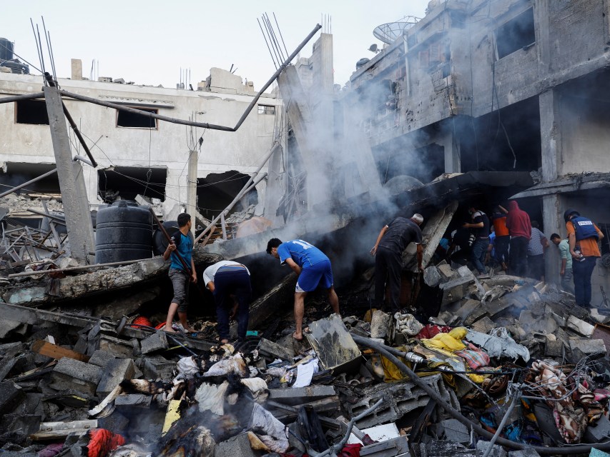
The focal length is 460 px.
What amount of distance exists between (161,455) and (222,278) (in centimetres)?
240

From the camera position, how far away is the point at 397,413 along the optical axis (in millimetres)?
4067

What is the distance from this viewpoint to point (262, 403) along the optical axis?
4.02 metres

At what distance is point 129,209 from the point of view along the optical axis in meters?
7.12

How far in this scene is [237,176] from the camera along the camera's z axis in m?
20.8

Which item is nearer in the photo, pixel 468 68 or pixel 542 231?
pixel 542 231

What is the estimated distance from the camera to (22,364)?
189 inches

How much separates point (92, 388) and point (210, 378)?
4.16 ft

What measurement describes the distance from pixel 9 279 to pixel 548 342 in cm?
698

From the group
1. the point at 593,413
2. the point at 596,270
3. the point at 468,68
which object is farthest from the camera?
the point at 468,68

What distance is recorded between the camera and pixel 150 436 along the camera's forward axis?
3.77 m

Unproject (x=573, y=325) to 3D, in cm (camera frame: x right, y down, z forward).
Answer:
(364, 132, 614)

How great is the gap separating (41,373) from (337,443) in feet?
10.00

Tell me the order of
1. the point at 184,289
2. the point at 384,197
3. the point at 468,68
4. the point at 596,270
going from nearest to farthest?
the point at 184,289 < the point at 384,197 < the point at 596,270 < the point at 468,68

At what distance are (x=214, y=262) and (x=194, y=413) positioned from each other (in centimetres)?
318

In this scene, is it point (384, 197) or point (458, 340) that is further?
point (384, 197)

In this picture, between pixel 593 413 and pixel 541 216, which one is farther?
pixel 541 216

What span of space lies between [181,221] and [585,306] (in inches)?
255

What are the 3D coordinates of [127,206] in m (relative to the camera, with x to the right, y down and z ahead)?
(-2.76, -0.34, 7.17)

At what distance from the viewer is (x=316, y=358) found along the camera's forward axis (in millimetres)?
4917

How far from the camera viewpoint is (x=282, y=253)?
5.79m

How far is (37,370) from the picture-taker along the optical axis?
15.4ft

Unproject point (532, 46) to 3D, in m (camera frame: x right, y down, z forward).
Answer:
(5.50, -4.40, 10.93)
